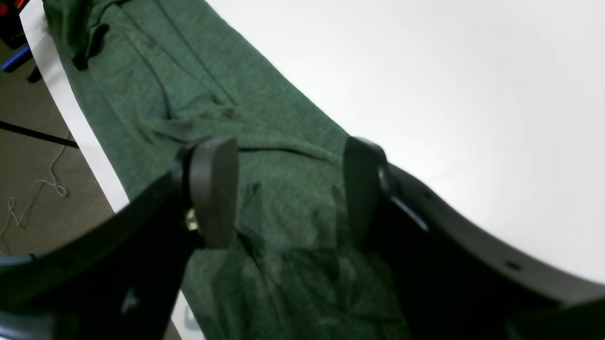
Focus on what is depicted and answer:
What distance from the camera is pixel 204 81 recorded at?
0.837ft

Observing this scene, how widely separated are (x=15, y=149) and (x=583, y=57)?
7.406ft

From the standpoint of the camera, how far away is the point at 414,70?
207 millimetres

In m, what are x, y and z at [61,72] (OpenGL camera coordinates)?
(-0.307, 0.124, -0.336)

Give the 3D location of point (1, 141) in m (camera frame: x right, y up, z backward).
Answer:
(-1.768, 0.165, -1.539)

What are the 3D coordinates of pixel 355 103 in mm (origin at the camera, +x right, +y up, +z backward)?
(43, 53, -214)

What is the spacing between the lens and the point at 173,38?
28.1 cm

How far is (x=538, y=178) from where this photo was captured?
171 millimetres

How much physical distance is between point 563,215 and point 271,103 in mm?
220

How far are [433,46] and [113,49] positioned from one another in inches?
13.14

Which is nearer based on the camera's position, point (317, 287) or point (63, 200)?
point (317, 287)

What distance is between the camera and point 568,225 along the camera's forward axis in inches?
6.39

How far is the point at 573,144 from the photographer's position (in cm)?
16.9

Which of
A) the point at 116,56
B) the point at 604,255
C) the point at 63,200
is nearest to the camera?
the point at 604,255

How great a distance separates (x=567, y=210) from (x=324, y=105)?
17.6 centimetres

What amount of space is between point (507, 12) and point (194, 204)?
0.253 m

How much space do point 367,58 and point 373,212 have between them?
17.3 centimetres

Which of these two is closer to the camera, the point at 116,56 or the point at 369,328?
the point at 369,328

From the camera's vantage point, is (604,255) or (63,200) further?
(63,200)

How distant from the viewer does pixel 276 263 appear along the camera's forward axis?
19.3cm

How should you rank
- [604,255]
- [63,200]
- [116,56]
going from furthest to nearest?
1. [63,200]
2. [116,56]
3. [604,255]

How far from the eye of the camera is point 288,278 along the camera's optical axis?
0.189 metres

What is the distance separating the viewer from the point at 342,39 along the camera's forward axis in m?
0.229
